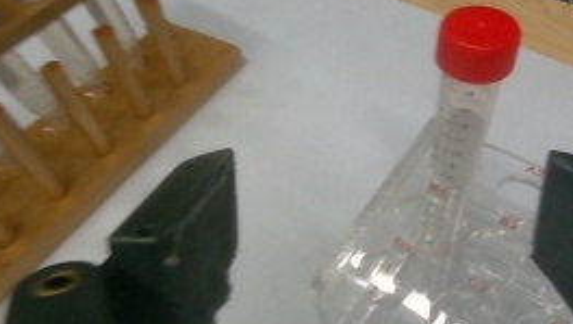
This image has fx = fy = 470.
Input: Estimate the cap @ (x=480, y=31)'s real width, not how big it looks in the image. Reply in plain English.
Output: Roughly 1.9 cm.
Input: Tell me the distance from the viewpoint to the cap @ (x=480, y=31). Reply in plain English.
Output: I'd say 11.8 cm.
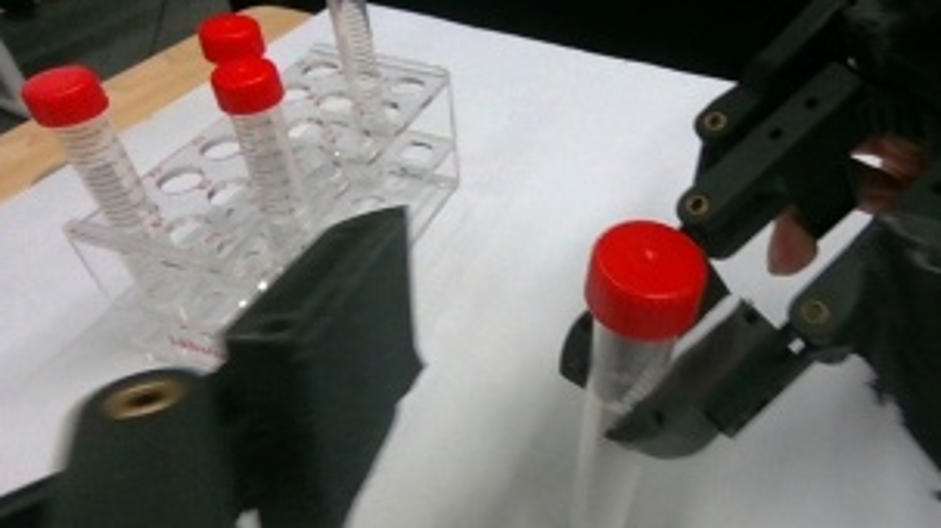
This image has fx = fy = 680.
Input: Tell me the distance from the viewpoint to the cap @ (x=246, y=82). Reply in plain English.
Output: I'd say 21.5 cm.
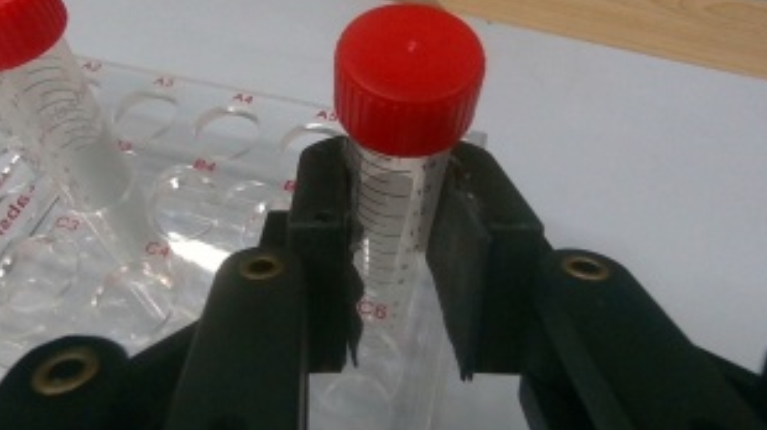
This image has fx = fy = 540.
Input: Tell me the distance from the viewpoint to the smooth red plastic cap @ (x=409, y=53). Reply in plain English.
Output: I'd say 5.9 cm.
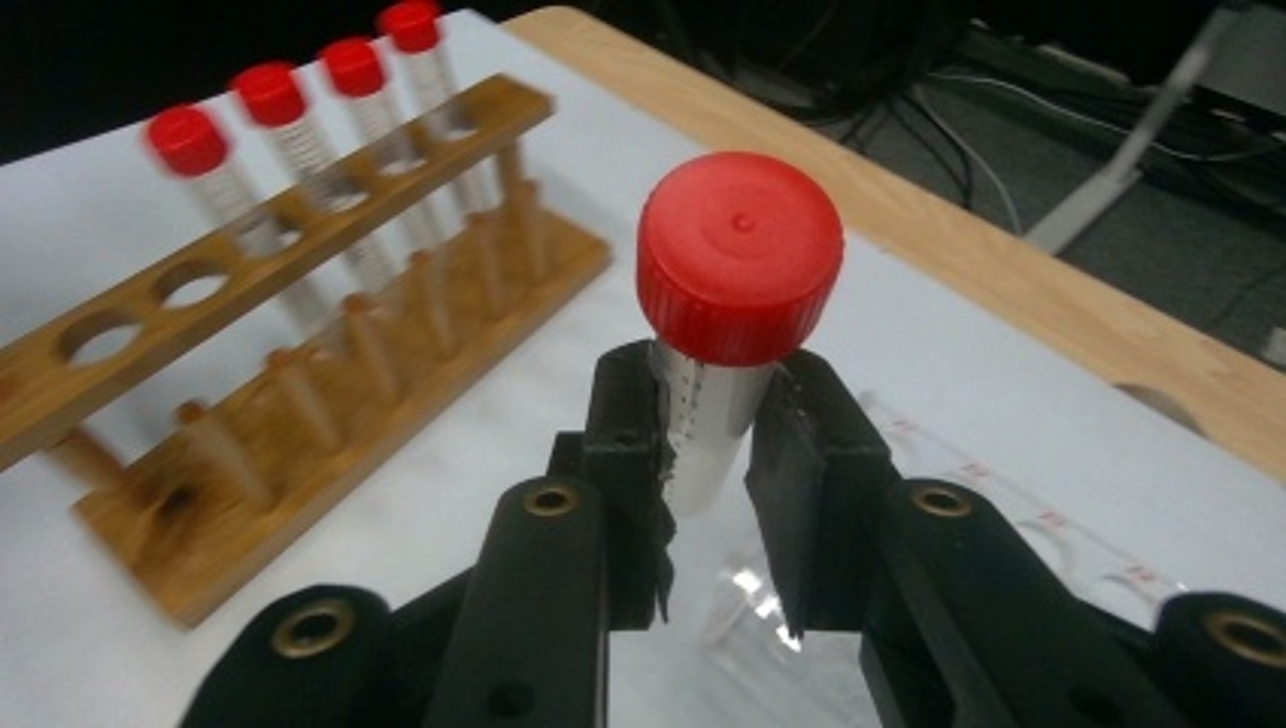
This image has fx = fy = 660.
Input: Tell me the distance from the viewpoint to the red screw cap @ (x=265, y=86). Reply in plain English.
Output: I'd say 20.8 cm.
